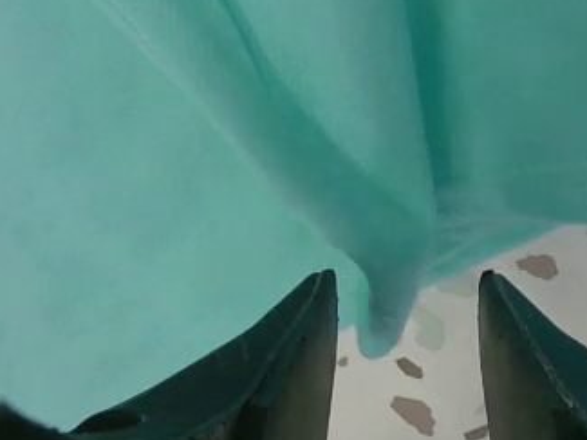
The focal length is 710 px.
<question>how far away is pixel (53, 372) from the camera in this shot
Give it in centimetres. Tell me briefly.</question>
<answer>27.1 cm or so.</answer>
<question>What is the depth value of pixel (262, 368) in centimetres? Tell me briefly.</question>
<answer>About 9.5 cm.</answer>
<question>Estimate how far from the lens pixel (568, 105) is. Give it in centimetres. Answer in a sentence.</question>
<answer>It's 15.2 cm away.</answer>
<question>From the camera, how far is pixel (461, 141) in centimetres? Answer in a sentence.</question>
<answer>I'd say 16.5 cm.</answer>
<question>Camera distance of pixel (219, 101) in centimetres? Tell me briefly.</question>
<answer>17.9 cm, roughly.</answer>
<question>How far from the camera would you say pixel (450, 177) is in centimetres? Tell me briefly.</question>
<answer>Estimated at 17.1 cm.</answer>
<question>I'd like the distance from the camera to pixel (577, 385). Give it in centimetres. Tell me briefly.</question>
<answer>Somewhere near 8.4 cm.</answer>
